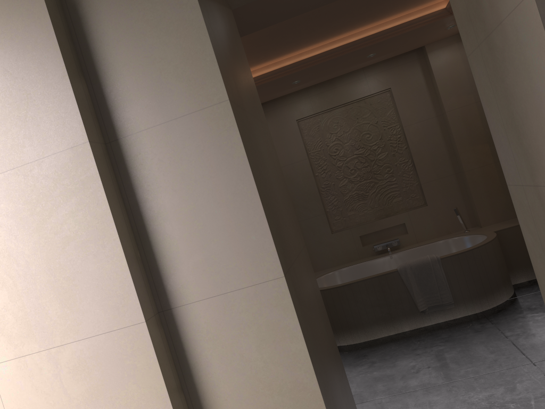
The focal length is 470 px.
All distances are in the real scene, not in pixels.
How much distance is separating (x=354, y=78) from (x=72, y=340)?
4246 millimetres

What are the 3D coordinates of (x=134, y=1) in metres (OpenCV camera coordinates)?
(-0.48, -0.71, 1.65)

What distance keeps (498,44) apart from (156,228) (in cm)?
147

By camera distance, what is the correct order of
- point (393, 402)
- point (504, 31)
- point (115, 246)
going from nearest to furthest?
point (115, 246)
point (504, 31)
point (393, 402)

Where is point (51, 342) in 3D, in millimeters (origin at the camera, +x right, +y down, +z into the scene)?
(-768, 481, 1643)

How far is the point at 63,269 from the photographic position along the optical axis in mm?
1621

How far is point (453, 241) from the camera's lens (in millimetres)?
4837

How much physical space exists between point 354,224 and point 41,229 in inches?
157

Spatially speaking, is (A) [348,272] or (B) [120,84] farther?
(A) [348,272]

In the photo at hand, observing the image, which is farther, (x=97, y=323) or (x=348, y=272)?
(x=348, y=272)

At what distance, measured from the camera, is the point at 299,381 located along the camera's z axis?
1624mm

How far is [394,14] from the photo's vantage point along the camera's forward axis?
13.2 ft

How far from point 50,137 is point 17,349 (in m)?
0.76

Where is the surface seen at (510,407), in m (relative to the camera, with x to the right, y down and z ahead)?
(1.26, 1.08, 2.51)

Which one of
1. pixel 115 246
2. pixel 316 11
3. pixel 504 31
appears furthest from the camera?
pixel 316 11

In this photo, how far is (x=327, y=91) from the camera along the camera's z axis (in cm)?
517

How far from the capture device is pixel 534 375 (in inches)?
108

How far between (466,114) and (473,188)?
765mm

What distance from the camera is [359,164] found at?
5.18 m

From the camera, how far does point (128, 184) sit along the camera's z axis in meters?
1.69

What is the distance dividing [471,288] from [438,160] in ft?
5.07

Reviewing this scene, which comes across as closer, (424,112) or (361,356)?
(361,356)

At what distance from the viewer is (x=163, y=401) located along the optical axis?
5.21 feet
